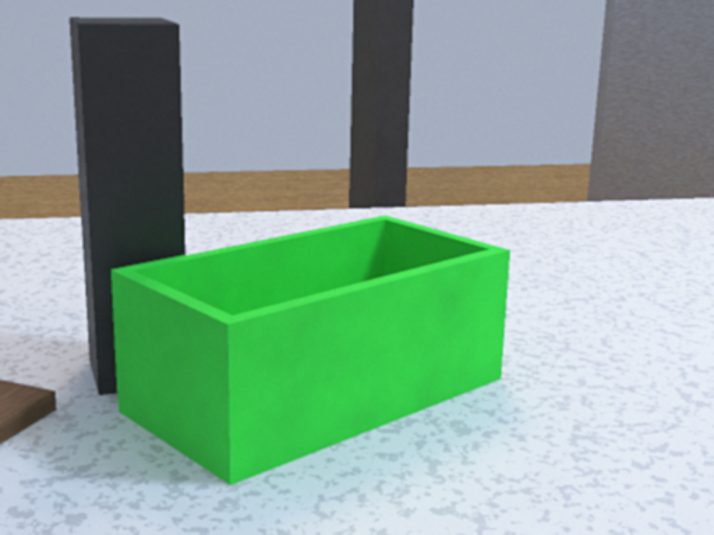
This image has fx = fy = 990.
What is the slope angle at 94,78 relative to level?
Approx. 90°.
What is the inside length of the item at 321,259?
Approx. 17.2 centimetres.
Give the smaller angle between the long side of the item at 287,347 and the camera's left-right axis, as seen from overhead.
Approx. 42°.
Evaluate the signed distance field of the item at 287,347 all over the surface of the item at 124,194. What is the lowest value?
Approx. 0.5 centimetres.
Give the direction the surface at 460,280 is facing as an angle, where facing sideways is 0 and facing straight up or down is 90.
Approx. 0°.
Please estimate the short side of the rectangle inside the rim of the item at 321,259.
Approx. 8.3 centimetres.
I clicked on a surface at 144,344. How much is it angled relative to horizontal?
Approx. 90°.
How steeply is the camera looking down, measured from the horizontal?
Approx. 17°.
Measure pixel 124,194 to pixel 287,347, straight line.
Approx. 12.6 centimetres.
